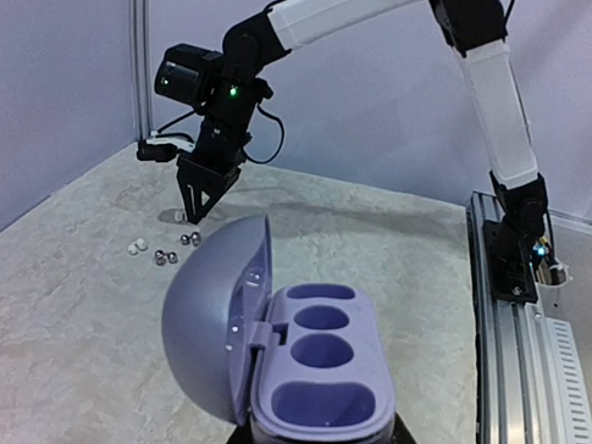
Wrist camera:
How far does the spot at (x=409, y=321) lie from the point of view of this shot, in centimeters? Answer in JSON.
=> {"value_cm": 47.0}
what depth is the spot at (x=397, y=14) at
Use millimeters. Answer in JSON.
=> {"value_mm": 641}
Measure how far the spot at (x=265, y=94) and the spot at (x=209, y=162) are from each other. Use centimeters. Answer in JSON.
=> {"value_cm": 10.8}
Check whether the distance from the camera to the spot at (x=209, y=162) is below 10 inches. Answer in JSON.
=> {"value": false}
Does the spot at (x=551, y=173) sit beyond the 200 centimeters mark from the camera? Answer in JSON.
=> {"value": false}
